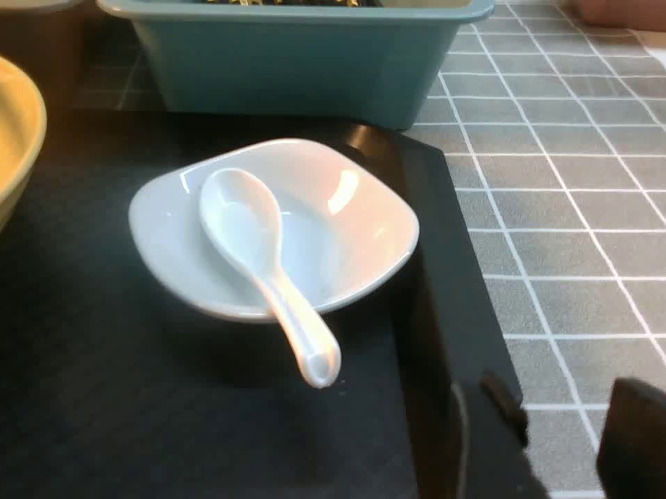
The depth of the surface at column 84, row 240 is three hundred thirty millimetres.
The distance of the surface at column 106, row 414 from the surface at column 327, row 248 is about one hundred thirty-one millimetres.
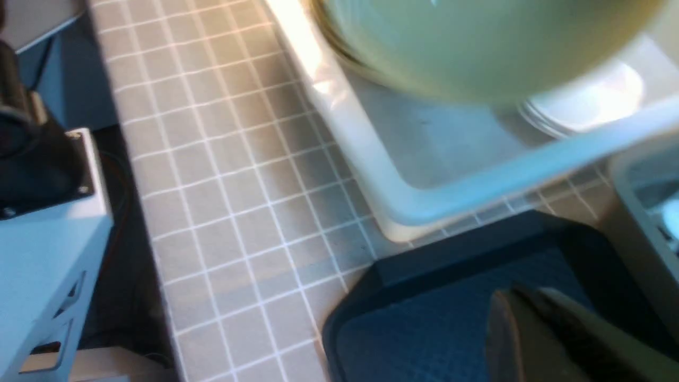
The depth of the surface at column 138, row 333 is one thousand one hundred thirty-three millimetres.
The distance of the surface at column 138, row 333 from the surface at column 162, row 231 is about seven hundred seventy-nine millimetres.
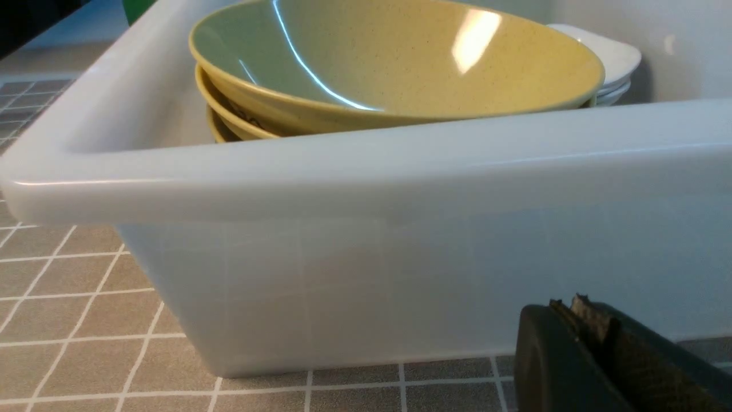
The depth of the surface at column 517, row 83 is three hundred seventeen millimetres.
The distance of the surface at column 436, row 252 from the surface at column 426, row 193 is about fifty-five millimetres.
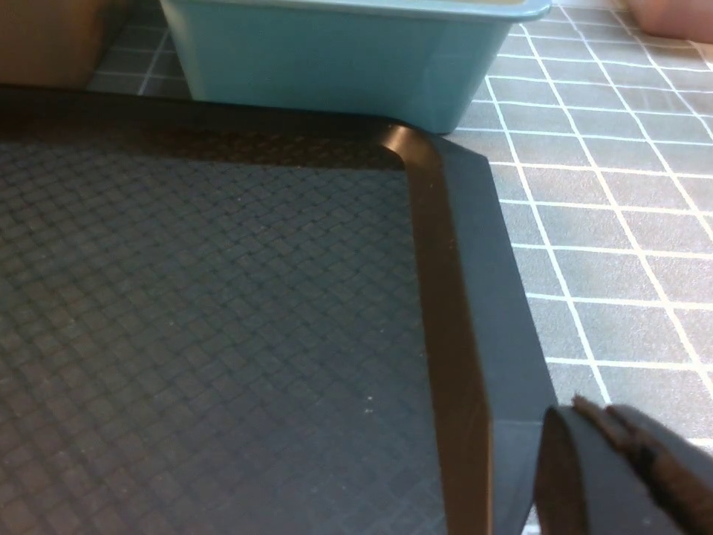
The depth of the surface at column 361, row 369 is two hundred eighty-two millimetres.
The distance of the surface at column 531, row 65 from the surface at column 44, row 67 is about three hundred forty-seven millimetres.
